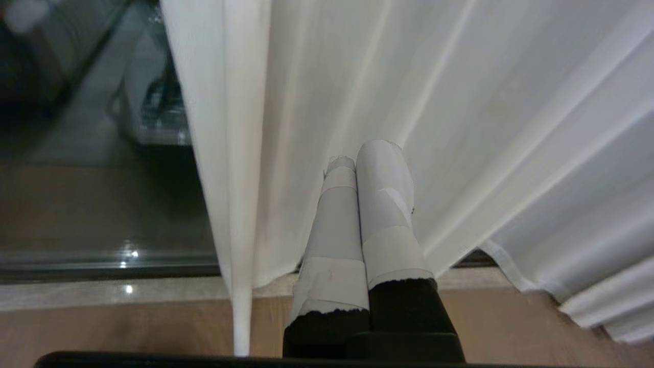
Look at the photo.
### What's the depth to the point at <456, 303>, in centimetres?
Looks like 127.5 centimetres.

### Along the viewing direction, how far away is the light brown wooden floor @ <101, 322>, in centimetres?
That's 102.9 centimetres.

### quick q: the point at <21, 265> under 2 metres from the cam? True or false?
True.

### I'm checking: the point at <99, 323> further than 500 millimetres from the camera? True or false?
True.

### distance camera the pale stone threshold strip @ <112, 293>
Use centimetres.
Depth: 108.2 centimetres.

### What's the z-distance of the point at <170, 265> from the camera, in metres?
That's 1.135 metres.

